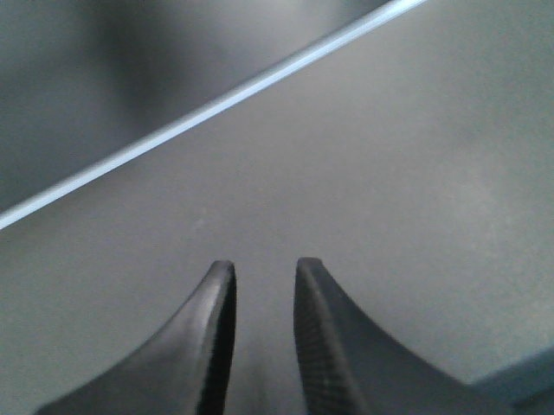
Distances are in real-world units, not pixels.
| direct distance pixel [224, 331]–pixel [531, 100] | 26 cm. |
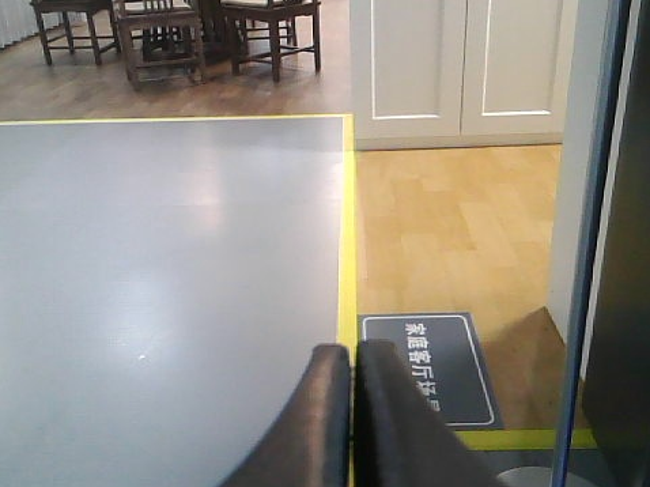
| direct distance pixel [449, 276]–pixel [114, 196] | 138 cm. |
